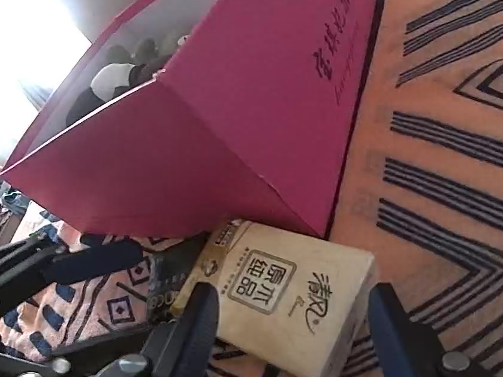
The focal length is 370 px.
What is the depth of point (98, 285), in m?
0.255
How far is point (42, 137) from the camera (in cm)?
30.0
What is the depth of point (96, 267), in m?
0.170
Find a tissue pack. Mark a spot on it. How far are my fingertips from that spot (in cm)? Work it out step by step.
Where the fingertips would meet: at (294, 301), depth ≈ 12.9 cm
Tissue pack: at (289, 302), depth ≈ 12.8 cm
Forward = object depth − fingertip depth = 12.8 − 12.9 = -0.1 cm
Right of the fingertips ≈ -0.2 cm
Down from the fingertips ≈ 0.0 cm
Straight-line distance = √(forward² + right² + down²) = √((-0.1)² + (-0.2)² + 0.0²) = 0.2 cm
